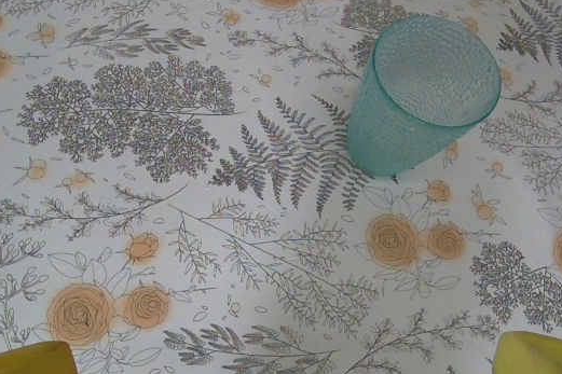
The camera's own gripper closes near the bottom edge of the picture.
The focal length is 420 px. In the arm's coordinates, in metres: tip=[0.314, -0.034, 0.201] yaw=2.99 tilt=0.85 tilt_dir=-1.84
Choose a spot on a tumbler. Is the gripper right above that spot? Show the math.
Tumbler: at (416, 96)
Spot straight below the gripper: (242, 368)
Gap right in the picture ≈ 0.113 m
Gap up in the picture ≈ 0.172 m
Picture right, in the arm's axes = (cos(yaw), sin(yaw)) = (cos(2.99), sin(2.99)) = (-0.989, 0.151)
Picture up, in the arm's axes = (-sin(yaw), cos(yaw)) = (-0.151, -0.989)
Move = gap right * picture right + gap up * picture up = 0.113 * (-0.989, 0.151) + 0.172 * (-0.151, -0.989) = (-0.138, -0.153) m
New position = tip + move = (0.314, -0.034) + (-0.138, -0.153) = (0.176, -0.187) m
Length of the move = sqrt((-0.138)^2 + (-0.153)^2) = 0.206 m
Lined up (within 0.02 m)? 0.206 >= 0.02, so no
